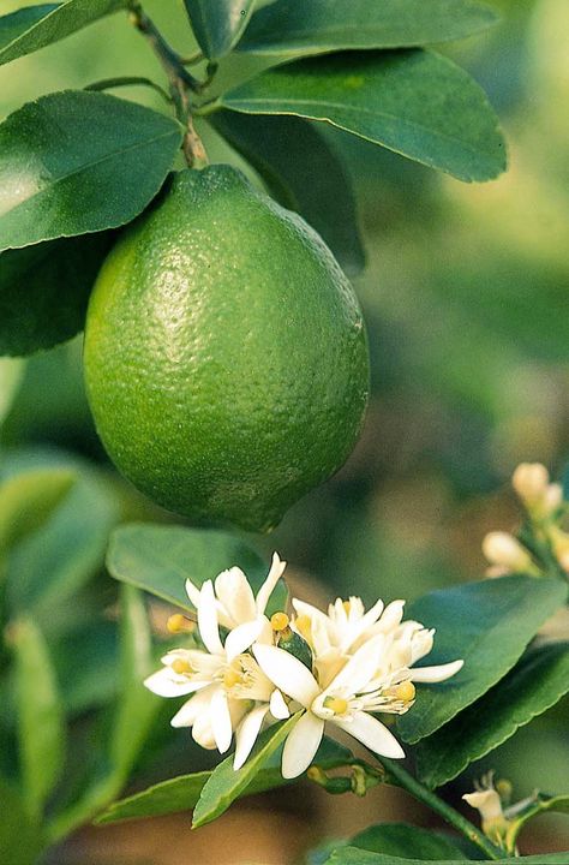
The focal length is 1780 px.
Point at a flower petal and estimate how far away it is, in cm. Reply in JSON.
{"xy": [209, 620], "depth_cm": 30.7}
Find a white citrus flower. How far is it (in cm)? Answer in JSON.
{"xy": [347, 695], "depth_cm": 30.2}
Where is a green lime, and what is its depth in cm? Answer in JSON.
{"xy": [226, 352], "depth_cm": 30.3}
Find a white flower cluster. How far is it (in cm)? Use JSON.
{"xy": [283, 680], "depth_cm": 30.0}
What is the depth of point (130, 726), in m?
0.43
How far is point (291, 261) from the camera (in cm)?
31.0
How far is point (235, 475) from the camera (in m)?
0.31
